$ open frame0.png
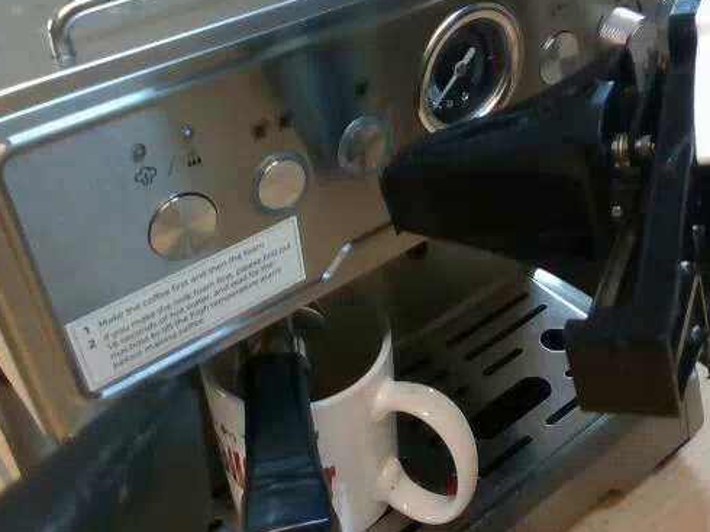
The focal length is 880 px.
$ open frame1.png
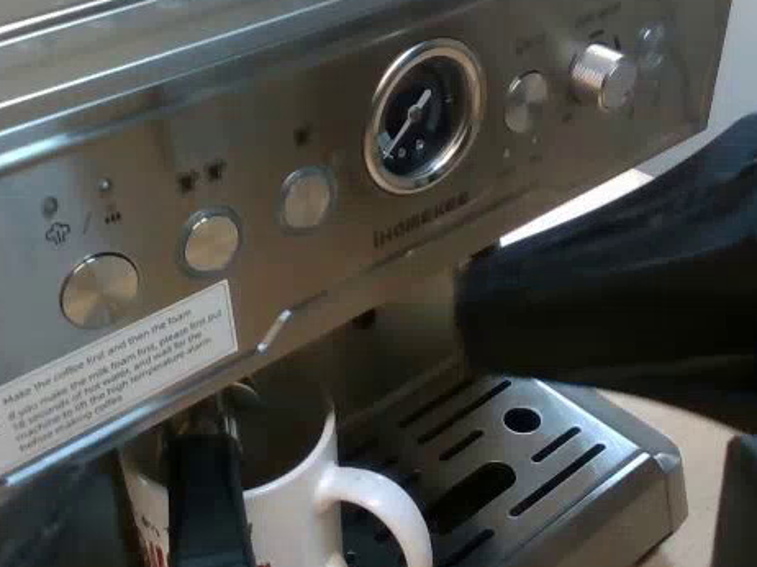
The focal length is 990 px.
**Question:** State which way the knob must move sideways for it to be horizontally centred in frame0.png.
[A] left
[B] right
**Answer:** [B] right

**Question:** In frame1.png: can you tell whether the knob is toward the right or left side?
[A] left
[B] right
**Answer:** [B] right

